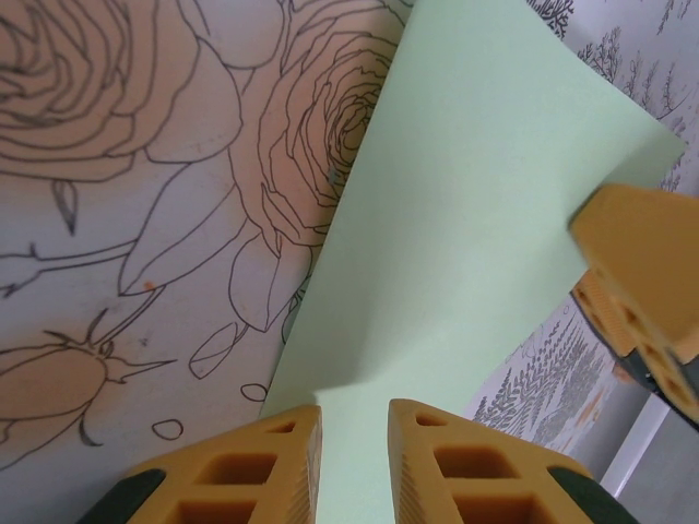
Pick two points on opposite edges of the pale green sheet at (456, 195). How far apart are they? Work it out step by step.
Physical size ≈ 9.3 cm
Edge pixels: (292, 406), (569, 52)
Size in pixels = sqrt((569 - 292)^2 + (406 - 52)^2) = 449 px
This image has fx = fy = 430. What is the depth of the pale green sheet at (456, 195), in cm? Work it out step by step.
Depth = focal length * physical size / size in pixels = 430 * 9.3 / 449 = 8.9 cm
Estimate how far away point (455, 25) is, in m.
0.069
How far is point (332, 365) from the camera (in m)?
0.089
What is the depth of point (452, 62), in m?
0.073
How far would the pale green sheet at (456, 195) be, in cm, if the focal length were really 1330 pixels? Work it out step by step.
Depth = focal length * physical size / size in pixels = 1330 * 9.3 / 449 = 27.5 cm
